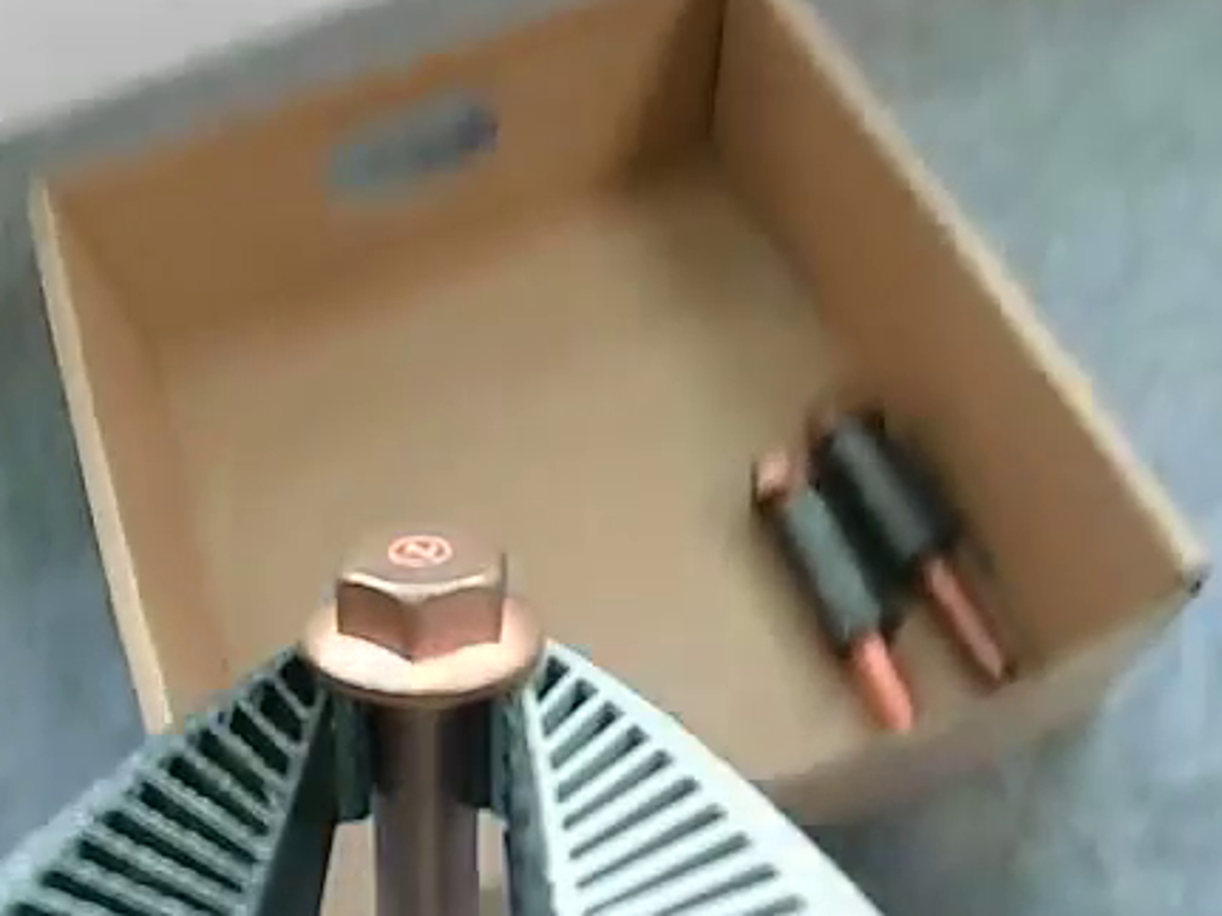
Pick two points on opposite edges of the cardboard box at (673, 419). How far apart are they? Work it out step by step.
Physical size ≈ 18.6 cm
Edges: (117, 610), (1024, 299)
Size in pixels = √((1024 − 117)² + (610 − 299)²) = 959 px
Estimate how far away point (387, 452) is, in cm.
33.2
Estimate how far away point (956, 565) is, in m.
0.281
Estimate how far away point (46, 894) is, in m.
0.089
